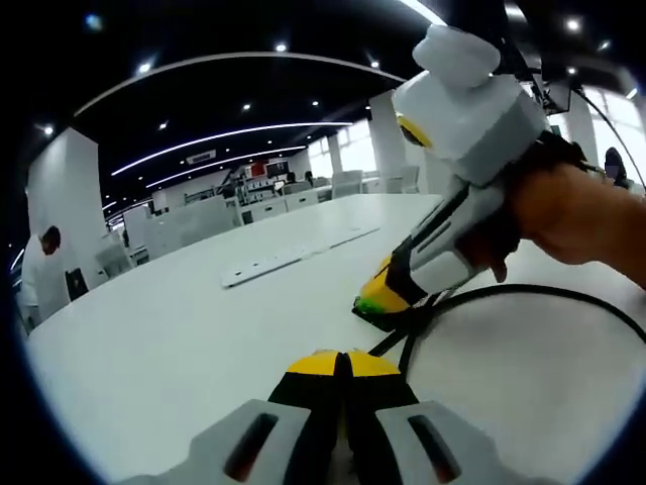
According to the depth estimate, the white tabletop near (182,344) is 16.3 centimetres from the camera.
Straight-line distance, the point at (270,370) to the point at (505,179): 19.0 centimetres.
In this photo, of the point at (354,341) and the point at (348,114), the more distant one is the point at (348,114).
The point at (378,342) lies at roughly 14.5 centimetres from the camera.
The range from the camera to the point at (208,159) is 531.7 centimetres.
